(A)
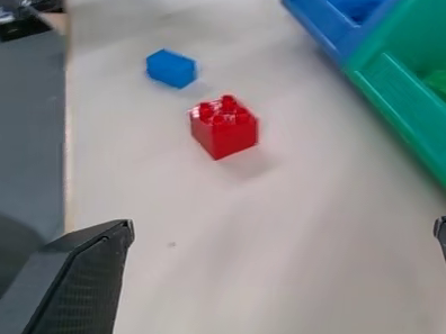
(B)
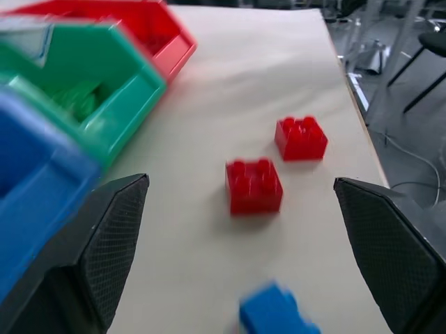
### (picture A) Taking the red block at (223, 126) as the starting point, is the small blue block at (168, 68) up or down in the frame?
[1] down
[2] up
[2]

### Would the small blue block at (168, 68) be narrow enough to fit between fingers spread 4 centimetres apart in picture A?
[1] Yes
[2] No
[1]

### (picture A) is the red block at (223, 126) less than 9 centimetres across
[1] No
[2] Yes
[2]

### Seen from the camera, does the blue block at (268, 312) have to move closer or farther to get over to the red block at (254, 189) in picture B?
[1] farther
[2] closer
[1]

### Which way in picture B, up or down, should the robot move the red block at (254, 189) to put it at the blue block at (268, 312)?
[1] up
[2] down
[2]

